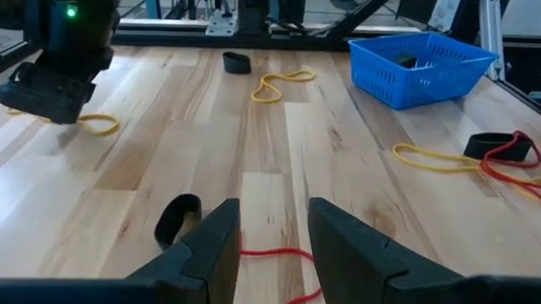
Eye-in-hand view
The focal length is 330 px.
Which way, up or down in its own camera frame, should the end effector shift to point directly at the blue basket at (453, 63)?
up
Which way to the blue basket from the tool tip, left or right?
right
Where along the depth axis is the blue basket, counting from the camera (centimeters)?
38
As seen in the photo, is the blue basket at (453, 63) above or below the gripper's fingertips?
above
